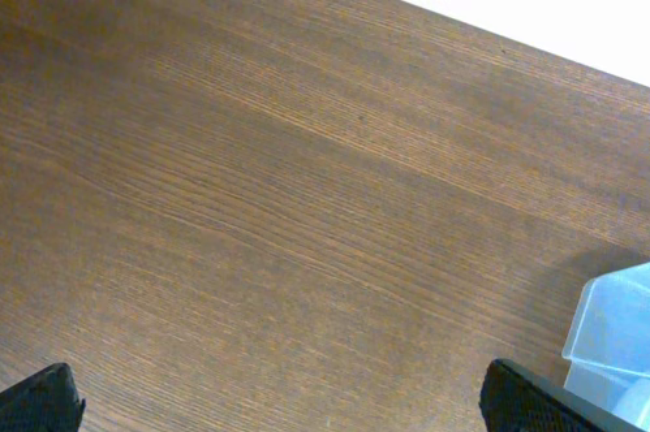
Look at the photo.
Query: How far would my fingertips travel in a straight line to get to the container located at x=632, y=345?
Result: 33.4 centimeters
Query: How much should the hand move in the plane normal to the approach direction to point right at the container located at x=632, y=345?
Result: right: 25.4 centimeters and down: 13.5 centimeters
